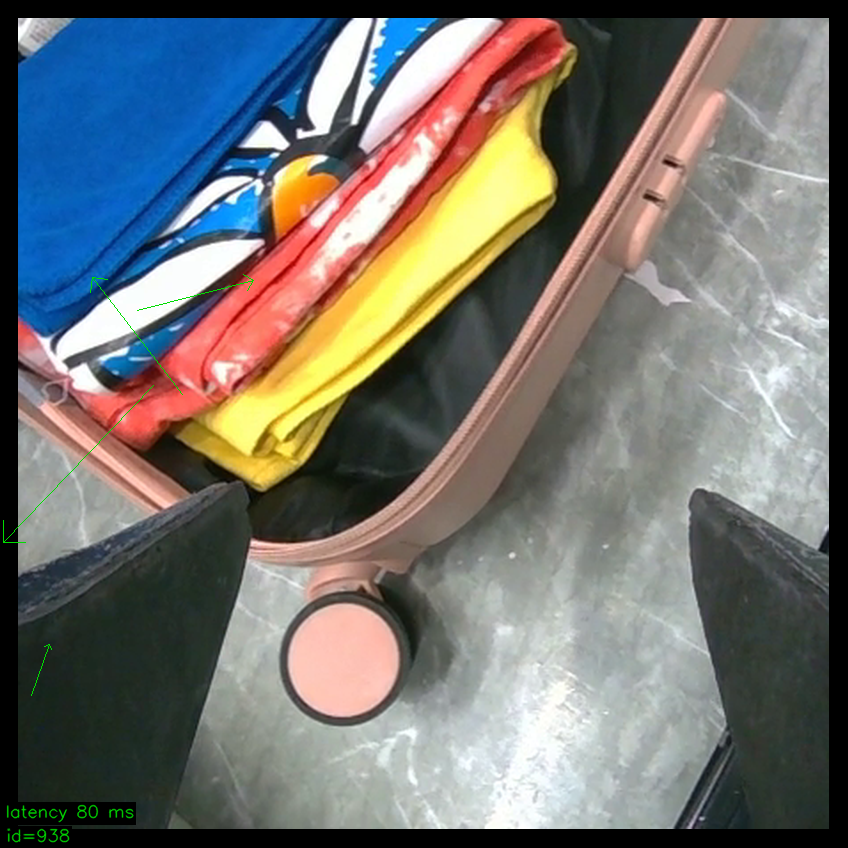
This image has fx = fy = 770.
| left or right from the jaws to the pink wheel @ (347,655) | Left |
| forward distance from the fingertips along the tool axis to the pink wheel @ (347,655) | 4.0 cm |
